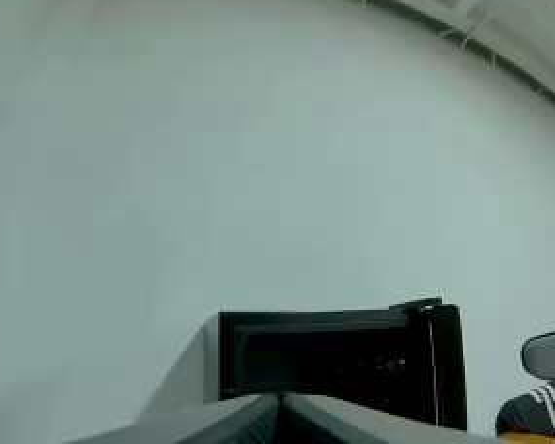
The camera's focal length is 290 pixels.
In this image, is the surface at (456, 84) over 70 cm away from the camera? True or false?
True

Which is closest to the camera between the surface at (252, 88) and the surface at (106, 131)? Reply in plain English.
The surface at (106, 131) is closest.

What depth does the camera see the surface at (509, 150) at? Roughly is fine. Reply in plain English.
About 143 cm.

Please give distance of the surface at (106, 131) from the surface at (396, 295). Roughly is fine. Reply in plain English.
Estimated: 106 cm.

